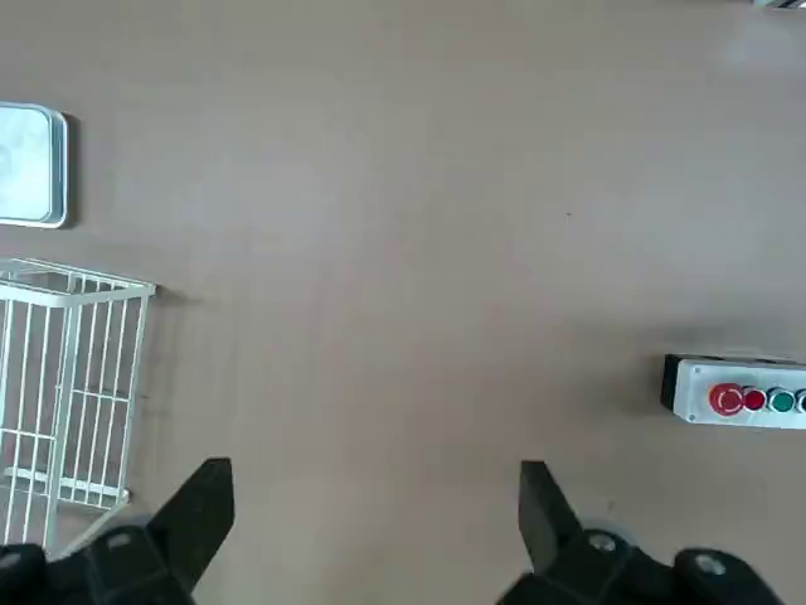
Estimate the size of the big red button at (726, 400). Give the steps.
Actual size ≈ 3.6 cm
Edge pixels: (726, 383), (726, 415)
Apparent size = 415 − 383 = 32 px
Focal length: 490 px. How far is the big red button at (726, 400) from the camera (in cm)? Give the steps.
Distance from the camera = focal length × actual size ÷ apparent size = 490 × 3.6 ÷ 32 = 55.1 cm
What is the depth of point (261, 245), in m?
0.64
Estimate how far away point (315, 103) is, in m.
0.61
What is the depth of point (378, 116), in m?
0.61
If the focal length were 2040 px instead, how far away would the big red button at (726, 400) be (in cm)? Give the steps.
Distance from the camera = focal length × actual size ÷ apparent size = 2040 × 3.6 ÷ 32 = 229.5 cm
